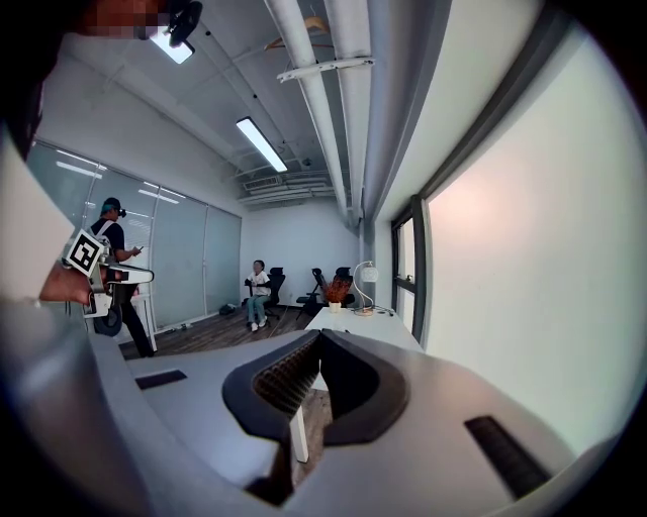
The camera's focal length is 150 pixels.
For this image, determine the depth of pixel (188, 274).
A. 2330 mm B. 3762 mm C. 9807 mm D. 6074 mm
A.
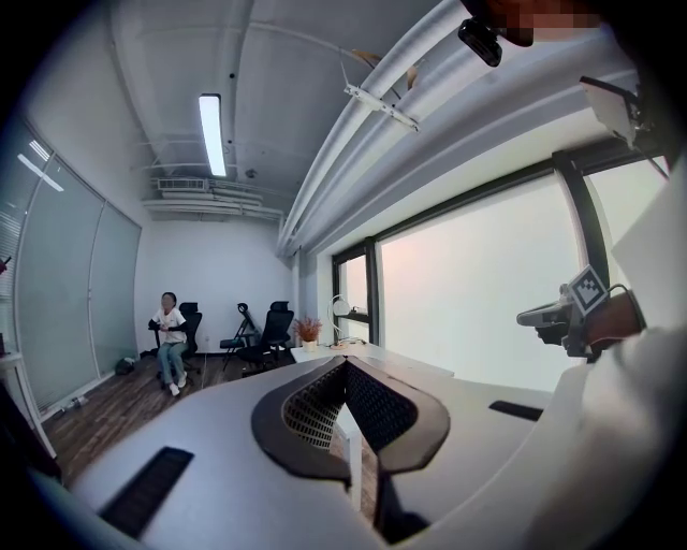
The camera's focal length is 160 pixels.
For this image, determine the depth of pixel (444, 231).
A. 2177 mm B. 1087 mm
B.
